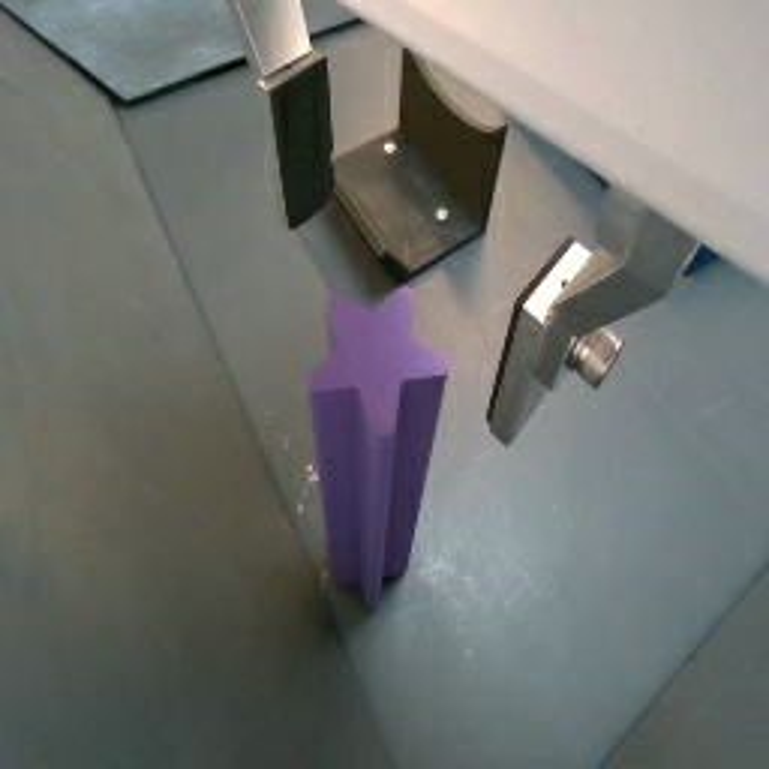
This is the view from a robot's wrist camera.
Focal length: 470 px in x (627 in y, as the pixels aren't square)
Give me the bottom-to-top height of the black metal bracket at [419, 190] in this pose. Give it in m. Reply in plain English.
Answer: I'd say 0.06 m.
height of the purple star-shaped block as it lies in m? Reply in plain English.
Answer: It stands 0.15 m high.
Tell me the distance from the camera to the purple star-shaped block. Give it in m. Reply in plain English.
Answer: About 0.14 m from the camera.
